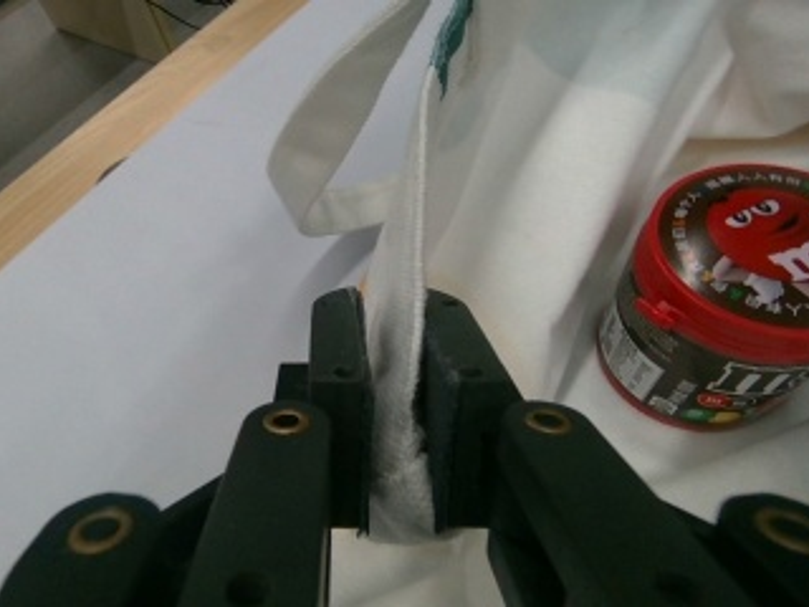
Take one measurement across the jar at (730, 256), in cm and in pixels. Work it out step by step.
True span ~ 8.8 cm
Opposite edges: (730, 165), (730, 426)
Span in pixels = 426 - 165 = 261 px
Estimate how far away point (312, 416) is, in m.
0.075
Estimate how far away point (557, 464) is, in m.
0.064
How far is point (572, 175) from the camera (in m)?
0.193
